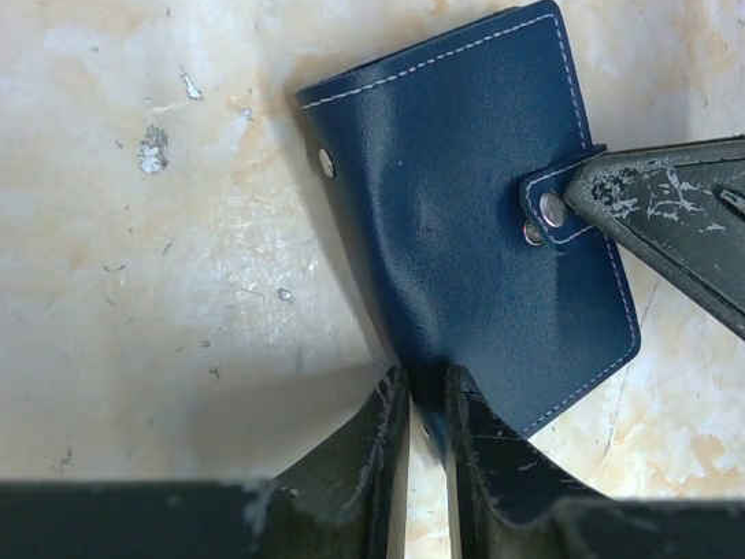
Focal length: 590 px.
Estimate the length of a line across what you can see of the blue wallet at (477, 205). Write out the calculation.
Real span: about 10.3 cm
Endpoints: (424, 41), (547, 420)
Span in pixels = sqrt((547 - 424)^2 + (420 - 41)^2) = 398 px
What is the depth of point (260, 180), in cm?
12.8
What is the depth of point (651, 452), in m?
0.229
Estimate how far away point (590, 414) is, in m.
0.203
